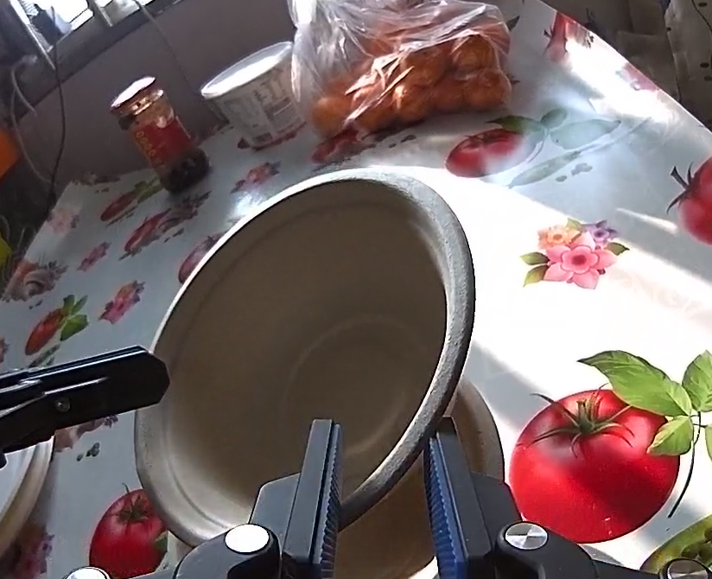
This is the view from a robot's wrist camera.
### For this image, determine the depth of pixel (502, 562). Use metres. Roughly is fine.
Around 0.07 metres.

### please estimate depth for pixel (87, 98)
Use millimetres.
Pixel (87, 98) sits about 781 millimetres away.

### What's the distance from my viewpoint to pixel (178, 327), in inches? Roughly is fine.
Somewhere near 8 inches.

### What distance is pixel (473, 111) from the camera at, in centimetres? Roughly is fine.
I'd say 43 centimetres.

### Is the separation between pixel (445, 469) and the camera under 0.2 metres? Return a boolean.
True

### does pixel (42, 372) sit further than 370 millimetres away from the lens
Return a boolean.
False

